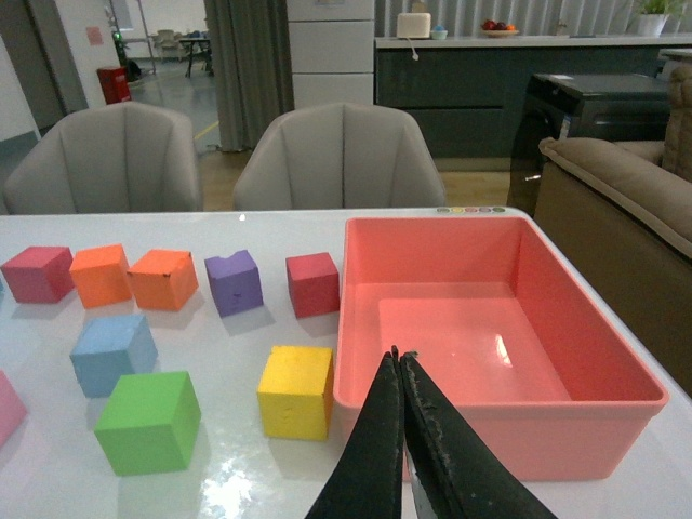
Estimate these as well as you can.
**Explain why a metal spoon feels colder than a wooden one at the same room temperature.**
Metal conducts heat away from your hand faster than wood does.

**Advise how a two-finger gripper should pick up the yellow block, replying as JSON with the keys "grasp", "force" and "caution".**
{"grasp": "close the fingers on two opposite side faces from above", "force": "gentle but firm", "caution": "avoid bumping the nearby bin while lowering the fingers"}

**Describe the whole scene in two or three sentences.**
A white table holds several colourful blocks beside an empty pink bin, with dark gripper fingers reaching in from the bottom. Two grey chairs stand behind the table and a brown sofa is to the right. In the background there is a kitchen counter with dark cabinets and an opening into another room.

**I'm trying to figure out if pixel column 146, row 156 or the blue block at pixel column 114, row 353 is closer to the camera. Which?**
the blue block at pixel column 114, row 353

**What's the distance from my viewpoint to pixel column 300, row 466? Give it in centimeters.**
38.3 cm

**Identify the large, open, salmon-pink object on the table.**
It is an empty rectangular plastic bin.

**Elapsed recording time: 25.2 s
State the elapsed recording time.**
25.2 seconds

